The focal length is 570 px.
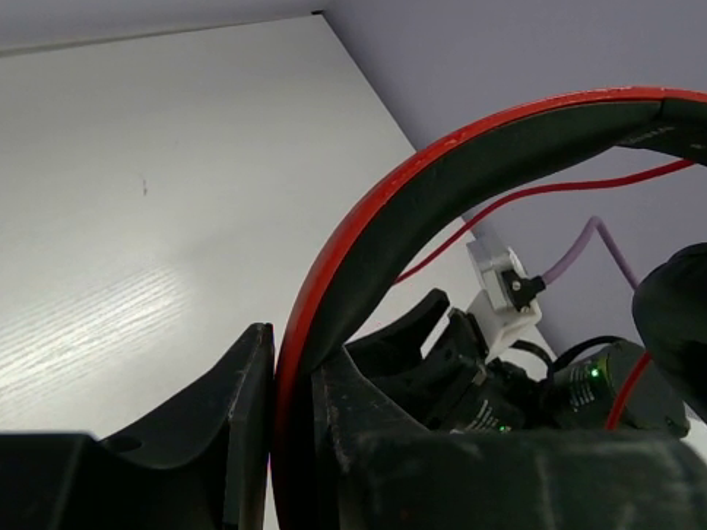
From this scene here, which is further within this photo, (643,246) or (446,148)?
(643,246)

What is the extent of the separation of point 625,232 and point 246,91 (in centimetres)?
54.1

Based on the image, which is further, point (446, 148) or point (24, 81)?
point (24, 81)

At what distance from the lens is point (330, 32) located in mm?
922

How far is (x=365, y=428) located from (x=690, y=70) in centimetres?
74.8

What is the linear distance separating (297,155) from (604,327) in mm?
510

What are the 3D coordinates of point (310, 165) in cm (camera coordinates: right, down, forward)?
(-5.9, -13.2, 76.2)

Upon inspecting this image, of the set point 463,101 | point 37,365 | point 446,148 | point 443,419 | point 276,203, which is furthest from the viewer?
point 463,101

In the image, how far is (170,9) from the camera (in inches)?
27.60

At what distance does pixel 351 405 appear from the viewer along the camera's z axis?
91mm

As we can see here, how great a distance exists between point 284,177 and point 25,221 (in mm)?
313

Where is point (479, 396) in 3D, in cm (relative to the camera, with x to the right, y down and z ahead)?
(8.3, 8.7, 38.4)

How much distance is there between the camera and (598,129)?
0.128 meters

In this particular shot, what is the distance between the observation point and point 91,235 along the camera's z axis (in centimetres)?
54.5

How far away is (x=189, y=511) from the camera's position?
0.175 feet

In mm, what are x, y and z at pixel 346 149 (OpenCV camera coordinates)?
(-11, -165, 821)

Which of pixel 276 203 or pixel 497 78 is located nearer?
pixel 276 203

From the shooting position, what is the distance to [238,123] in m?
0.721

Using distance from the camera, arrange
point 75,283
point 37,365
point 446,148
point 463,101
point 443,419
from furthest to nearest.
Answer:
point 463,101 → point 75,283 → point 37,365 → point 443,419 → point 446,148

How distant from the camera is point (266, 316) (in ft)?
2.052

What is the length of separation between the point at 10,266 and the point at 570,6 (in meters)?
0.699

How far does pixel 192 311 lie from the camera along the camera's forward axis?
1.886 feet

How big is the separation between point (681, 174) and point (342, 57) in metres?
0.506
